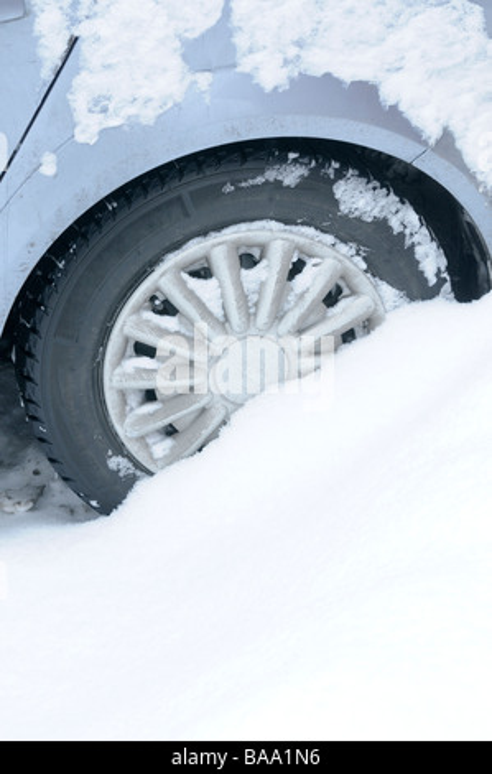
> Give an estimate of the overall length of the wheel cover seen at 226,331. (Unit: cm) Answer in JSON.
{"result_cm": 40}
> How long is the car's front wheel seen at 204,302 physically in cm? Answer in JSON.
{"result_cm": 59}
